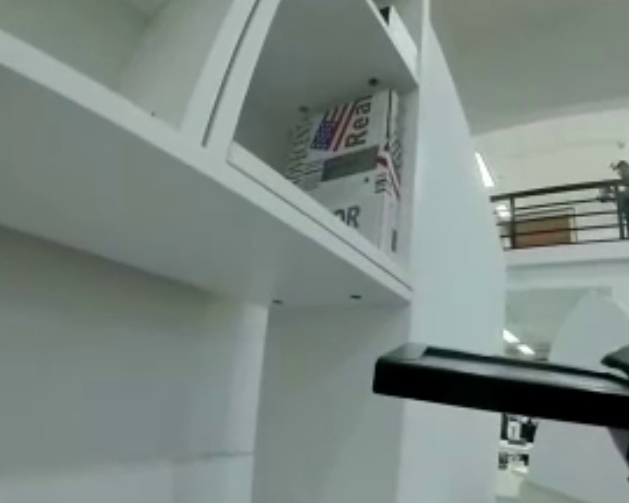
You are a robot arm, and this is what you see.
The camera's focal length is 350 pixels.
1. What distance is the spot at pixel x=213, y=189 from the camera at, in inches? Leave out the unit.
8.6
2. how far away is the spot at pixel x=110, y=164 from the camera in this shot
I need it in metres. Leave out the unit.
0.198
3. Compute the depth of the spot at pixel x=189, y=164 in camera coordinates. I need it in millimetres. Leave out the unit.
196
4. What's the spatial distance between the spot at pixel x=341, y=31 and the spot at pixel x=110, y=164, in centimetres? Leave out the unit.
36.1
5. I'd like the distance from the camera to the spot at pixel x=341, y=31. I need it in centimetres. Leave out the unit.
43.8
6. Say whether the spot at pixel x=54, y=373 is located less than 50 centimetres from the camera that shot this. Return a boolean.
True
